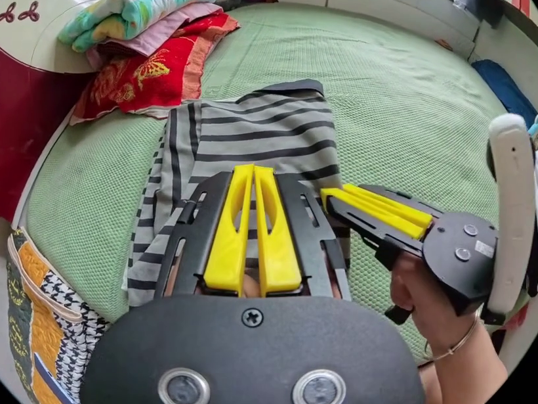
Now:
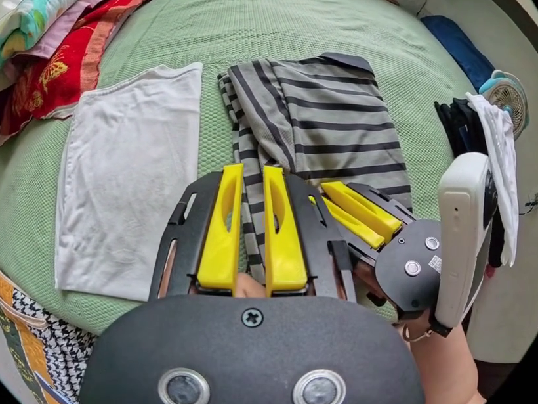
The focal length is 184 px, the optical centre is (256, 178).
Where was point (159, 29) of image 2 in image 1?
[258, 58]
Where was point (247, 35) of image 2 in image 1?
[344, 77]
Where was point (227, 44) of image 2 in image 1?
[330, 83]
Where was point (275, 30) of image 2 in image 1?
[366, 76]
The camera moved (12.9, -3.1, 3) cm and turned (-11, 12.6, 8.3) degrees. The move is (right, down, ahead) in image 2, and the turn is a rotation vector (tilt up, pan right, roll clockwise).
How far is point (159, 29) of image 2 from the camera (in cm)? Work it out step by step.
Same point in image 1: (258, 58)
Lens distortion: too large to triangulate
Depth ≈ 40.3 cm
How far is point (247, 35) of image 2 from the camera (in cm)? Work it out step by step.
Same point in image 1: (344, 77)
Lens distortion: too large to triangulate
Depth ≈ 38.1 cm
